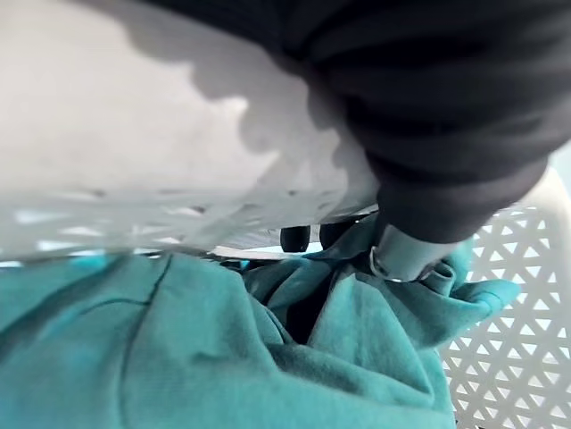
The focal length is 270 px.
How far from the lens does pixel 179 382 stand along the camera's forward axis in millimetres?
69

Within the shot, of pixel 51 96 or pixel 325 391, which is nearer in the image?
pixel 51 96

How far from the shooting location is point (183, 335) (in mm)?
73

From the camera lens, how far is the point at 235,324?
0.269 ft

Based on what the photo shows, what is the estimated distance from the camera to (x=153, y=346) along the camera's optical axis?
70mm

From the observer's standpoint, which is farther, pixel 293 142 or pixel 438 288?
pixel 438 288

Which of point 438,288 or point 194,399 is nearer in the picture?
point 194,399

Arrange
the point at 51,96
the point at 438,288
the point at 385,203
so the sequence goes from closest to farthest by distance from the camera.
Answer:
the point at 51,96, the point at 385,203, the point at 438,288

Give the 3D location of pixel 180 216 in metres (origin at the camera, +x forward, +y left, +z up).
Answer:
(0.085, 0.035, 0.002)

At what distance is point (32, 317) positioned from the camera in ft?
0.24

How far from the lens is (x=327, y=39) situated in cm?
5.2

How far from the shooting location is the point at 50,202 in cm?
6.6

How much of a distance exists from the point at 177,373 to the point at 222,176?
5.2cm

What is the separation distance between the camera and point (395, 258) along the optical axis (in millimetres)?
88

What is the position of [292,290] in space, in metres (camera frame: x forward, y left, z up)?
(0.114, 0.000, -0.029)

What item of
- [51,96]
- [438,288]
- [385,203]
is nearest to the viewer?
[51,96]

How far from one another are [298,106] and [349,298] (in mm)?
70

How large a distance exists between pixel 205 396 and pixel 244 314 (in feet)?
0.08

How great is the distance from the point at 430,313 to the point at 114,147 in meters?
0.11

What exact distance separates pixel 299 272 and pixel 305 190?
0.04 m

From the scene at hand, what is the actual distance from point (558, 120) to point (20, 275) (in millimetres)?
141

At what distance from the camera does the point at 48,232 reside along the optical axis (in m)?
0.08

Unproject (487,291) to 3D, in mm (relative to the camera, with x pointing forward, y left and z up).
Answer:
(113, -83, -29)
